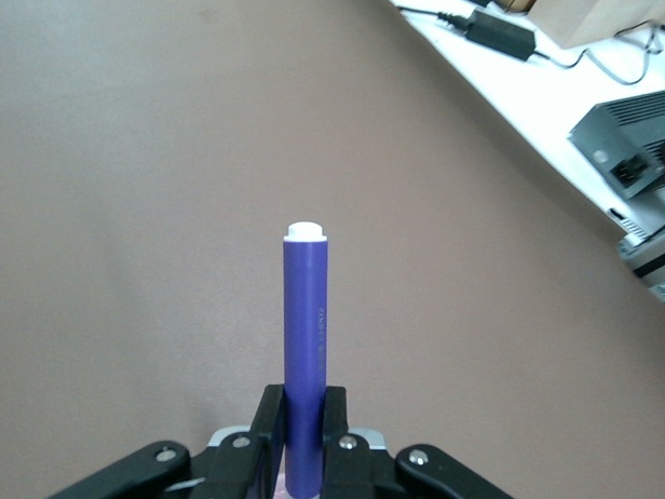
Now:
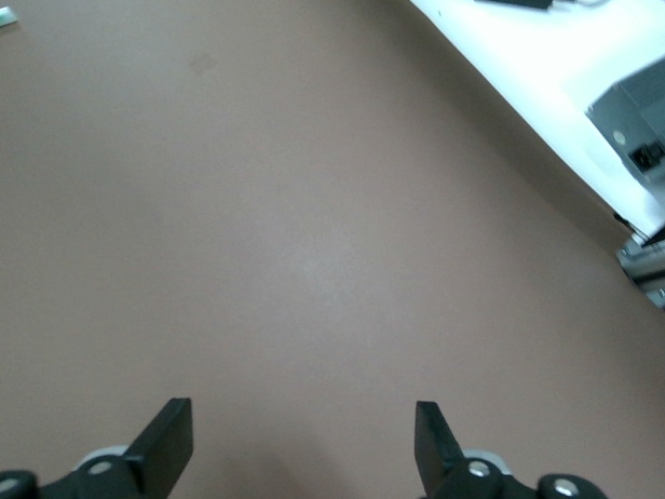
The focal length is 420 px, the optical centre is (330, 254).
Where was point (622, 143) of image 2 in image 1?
[603, 161]
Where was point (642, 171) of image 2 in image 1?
[624, 185]
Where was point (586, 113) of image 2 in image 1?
[568, 138]
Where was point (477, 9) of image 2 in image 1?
[469, 47]
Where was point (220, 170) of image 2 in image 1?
[215, 98]
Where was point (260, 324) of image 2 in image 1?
[236, 248]
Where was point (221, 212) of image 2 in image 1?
[209, 133]
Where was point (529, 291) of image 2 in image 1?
[537, 267]
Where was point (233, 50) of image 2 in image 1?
[246, 15]
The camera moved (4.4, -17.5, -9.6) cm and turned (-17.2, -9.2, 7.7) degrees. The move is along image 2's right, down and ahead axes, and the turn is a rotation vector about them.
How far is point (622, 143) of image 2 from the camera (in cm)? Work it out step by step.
In image 1: (603, 161)
Lens distortion: small
Without the rotation = (603, 161) rotated by (17.2, 9.2, -7.7) degrees = (735, -66)
Shift in y = -66 - 143 = -209 px
Pixels from centre = -66 - 254 = -320 px
Depth = (focal length · move down - pixels from centre · move ahead) / shift = (420 · (-17.5) - (-320) · (-9.6)) / (-209) = (-7350 - 3072) / (-209) = -10422 / (-209) = 49.9 cm
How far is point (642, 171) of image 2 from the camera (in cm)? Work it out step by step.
In image 1: (624, 185)
Lens distortion: small
Without the rotation = (624, 185) rotated by (17.2, 9.2, -7.7) degrees = (763, -37)
Shift in y = -37 - 171 = -208 px
Pixels from centre = -37 - 254 = -291 px
Depth = (focal length · move down - pixels from centre · move ahead) / shift = (420 · (-17.5) - (-291) · (-9.6)) / (-208) = (-7350 - 2793.6) / (-208) = -10143.6 / (-208) = 48.8 cm
